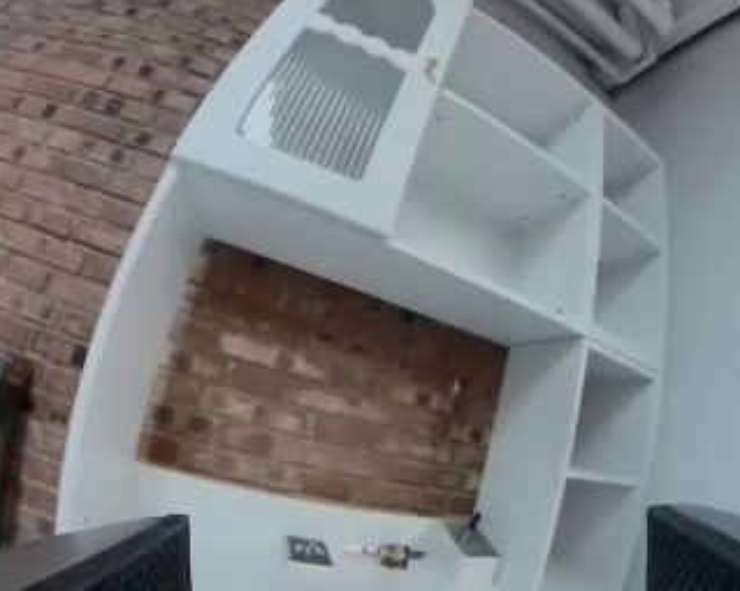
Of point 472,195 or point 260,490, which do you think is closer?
point 260,490

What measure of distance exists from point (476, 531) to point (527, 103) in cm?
105.5

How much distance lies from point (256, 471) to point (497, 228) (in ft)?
2.592

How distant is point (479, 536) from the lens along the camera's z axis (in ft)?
1.902

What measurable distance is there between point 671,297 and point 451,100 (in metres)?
0.864

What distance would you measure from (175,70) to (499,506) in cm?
123.5

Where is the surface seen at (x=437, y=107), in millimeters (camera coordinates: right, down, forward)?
(114, -349, 612)

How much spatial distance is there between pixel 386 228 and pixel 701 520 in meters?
0.441

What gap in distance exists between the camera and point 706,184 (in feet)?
2.667

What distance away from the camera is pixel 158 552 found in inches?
3.08

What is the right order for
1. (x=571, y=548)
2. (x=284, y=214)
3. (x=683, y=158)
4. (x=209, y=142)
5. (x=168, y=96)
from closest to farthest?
(x=209, y=142)
(x=284, y=214)
(x=571, y=548)
(x=168, y=96)
(x=683, y=158)

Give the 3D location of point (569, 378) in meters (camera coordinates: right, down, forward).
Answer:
(0.361, 0.147, 0.559)

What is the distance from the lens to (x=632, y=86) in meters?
1.272

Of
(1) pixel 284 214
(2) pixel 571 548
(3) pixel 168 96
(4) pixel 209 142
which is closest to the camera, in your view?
(4) pixel 209 142

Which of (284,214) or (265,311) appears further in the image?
(265,311)

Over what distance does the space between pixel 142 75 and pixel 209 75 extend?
0.164 metres

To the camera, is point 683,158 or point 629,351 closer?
point 629,351

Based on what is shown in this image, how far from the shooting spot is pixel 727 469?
1.629 ft

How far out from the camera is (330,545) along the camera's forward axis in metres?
0.560

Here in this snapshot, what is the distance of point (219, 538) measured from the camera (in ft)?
1.579

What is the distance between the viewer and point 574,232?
0.669 meters

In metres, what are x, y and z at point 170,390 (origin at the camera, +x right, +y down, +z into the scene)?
(-0.390, 0.172, 0.631)

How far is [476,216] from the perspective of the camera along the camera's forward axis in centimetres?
84.2
